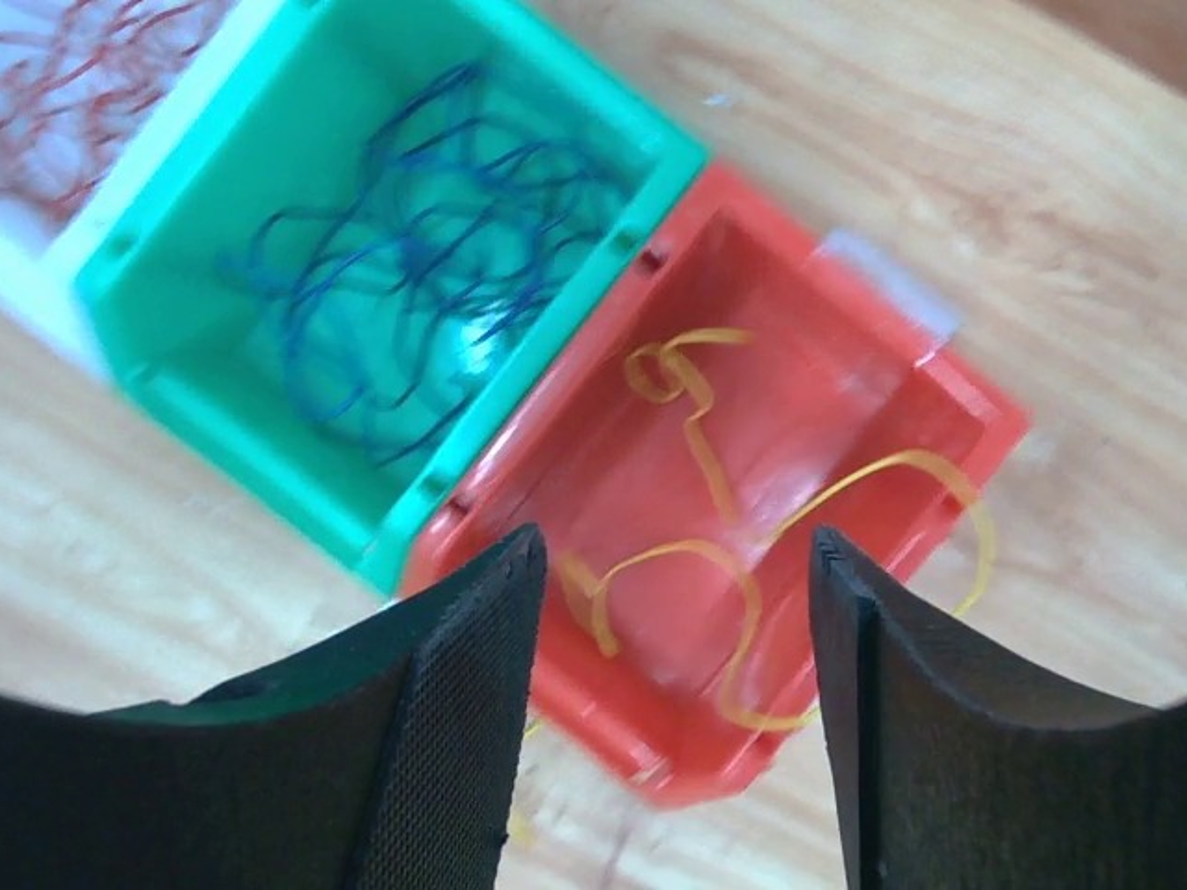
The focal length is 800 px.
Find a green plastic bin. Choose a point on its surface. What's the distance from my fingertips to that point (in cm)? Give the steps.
Where the fingertips would meet: pixel (678, 545), depth ≈ 14.9 cm
Green plastic bin: pixel (344, 56), depth ≈ 24.0 cm
Ahead = object depth - fingertip depth = 24.0 - 14.9 = 9.1 cm
Right of the fingertips ≈ -10.5 cm
Down from the fingertips ≈ -13.6 cm
Total distance = sqrt(ahead^2 + right^2 + down^2) = sqrt(9.1^2 + (-10.5)^2 + (-13.6)^2) = 19.4 cm
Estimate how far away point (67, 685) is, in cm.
31.1
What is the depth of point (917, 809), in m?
0.071
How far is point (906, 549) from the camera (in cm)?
23.2
